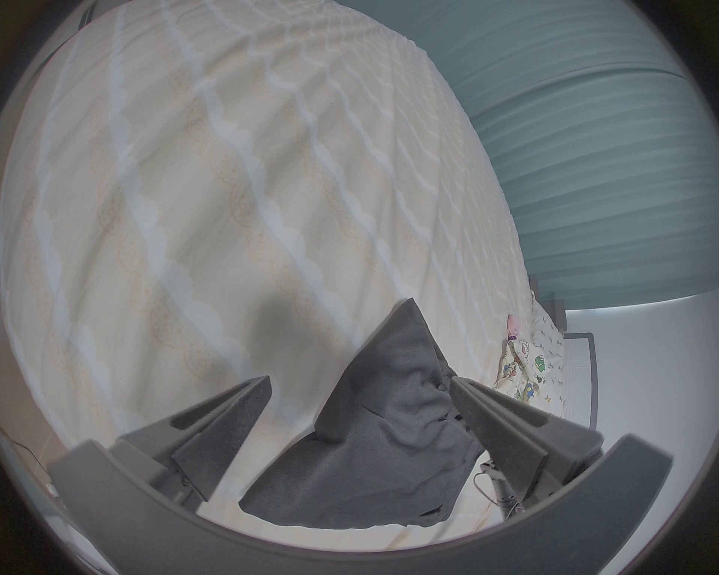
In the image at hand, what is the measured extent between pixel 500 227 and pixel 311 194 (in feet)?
2.300

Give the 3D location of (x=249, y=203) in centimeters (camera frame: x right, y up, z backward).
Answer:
(-7.1, 5.5, -11.1)

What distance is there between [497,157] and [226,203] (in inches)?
60.78

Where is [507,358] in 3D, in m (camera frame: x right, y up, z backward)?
(0.390, -0.187, -0.416)

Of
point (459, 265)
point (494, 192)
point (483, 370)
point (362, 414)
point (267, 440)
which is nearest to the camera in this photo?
point (267, 440)

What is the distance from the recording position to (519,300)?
65.4 cm

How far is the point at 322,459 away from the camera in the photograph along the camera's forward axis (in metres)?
0.105

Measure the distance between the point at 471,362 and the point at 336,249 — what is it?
0.313 m

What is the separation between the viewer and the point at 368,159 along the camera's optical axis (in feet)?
0.609

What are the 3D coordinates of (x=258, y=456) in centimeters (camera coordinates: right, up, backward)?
(-6.9, -11.5, -9.7)

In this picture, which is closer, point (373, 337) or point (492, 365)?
point (373, 337)

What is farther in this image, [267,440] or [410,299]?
[410,299]

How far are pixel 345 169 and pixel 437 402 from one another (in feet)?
0.839

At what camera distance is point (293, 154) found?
0.132 m

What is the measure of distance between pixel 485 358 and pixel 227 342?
17.41 inches

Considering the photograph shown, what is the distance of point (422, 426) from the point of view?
15.8 cm

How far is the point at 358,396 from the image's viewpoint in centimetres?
13.8

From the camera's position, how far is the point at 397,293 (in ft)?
0.631

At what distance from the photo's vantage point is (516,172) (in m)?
0.933

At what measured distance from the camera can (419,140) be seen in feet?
0.879

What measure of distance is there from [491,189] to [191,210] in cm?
84.2

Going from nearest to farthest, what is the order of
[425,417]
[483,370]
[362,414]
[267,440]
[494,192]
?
1. [267,440]
2. [362,414]
3. [425,417]
4. [483,370]
5. [494,192]

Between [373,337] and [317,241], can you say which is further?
[373,337]
